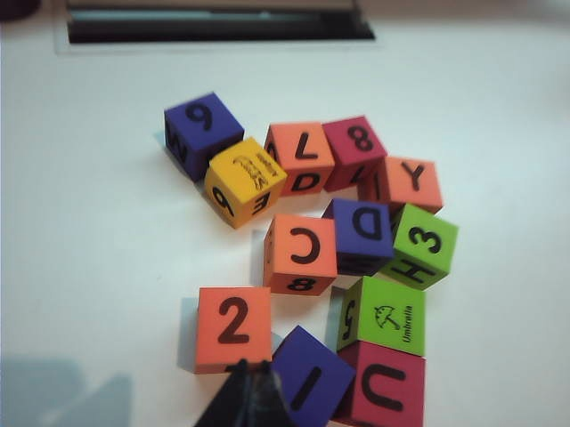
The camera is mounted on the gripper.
Query: How much lateral travel brings the tool tip in line with the orange block near x=234, y=315?
(1) left 31 millimeters
(2) right 31 millimeters
Result: 1
Query: The orange cube near x=401, y=181: how far in front of the fingers, along the direction the hand points?
(1) 272 millimeters
(2) 515 millimeters
Result: 1
Query: How much space is there between your fingertips and the lime green block near x=383, y=313?
(1) 222 millimeters
(2) 147 millimeters
Result: 1
Query: Looking at the gripper, is the orange cube near x=401, y=181 off to its left or its right?
(1) right
(2) left
Result: 1
